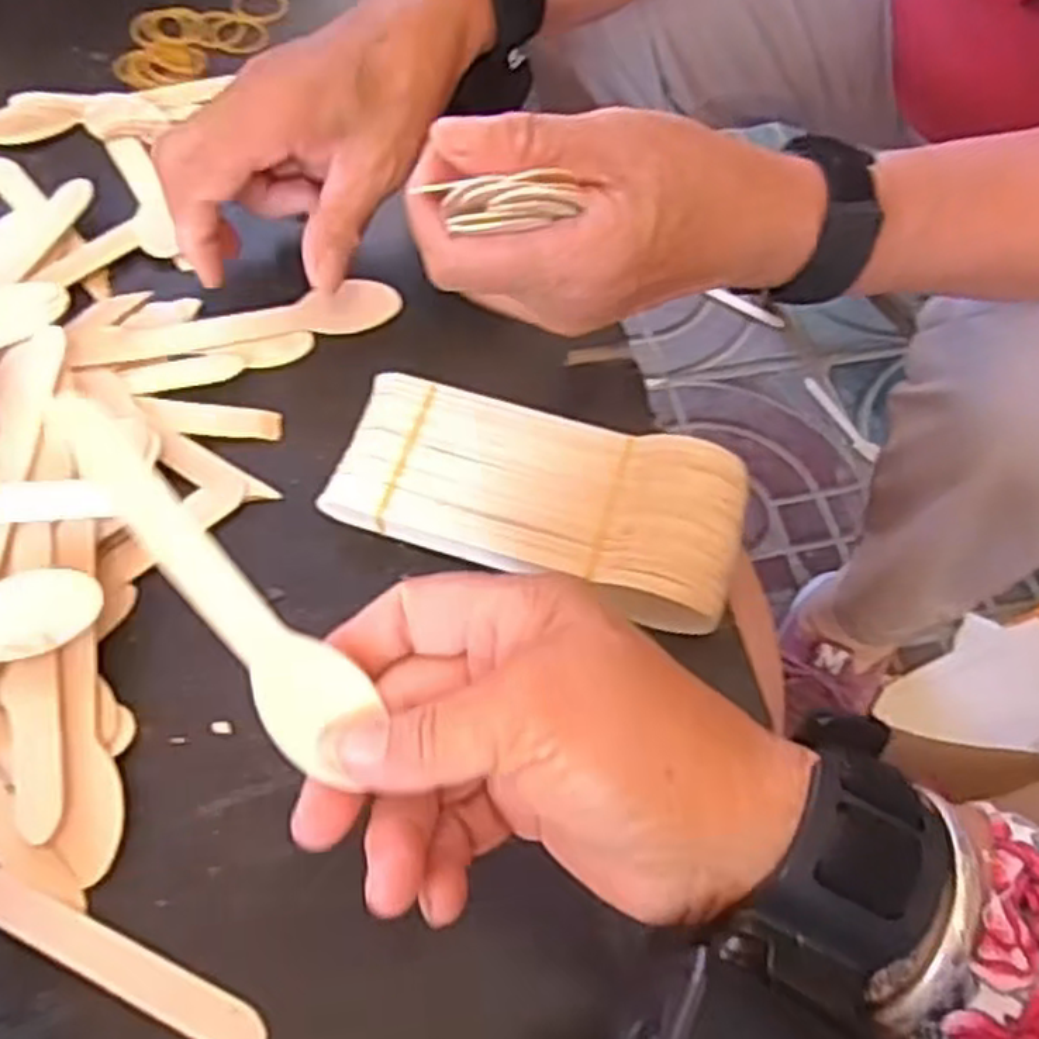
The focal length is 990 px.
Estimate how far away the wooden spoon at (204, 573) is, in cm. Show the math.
Edges: (55, 402), (363, 714)
True size across the view: about 12.0 cm
Apparent size = sqrt((363 - 55)^2 + (714 - 402)^2) = 438 px
Distance = focal length * true size / apparent size = 990 * 12.0 / 438 = 27.1 cm
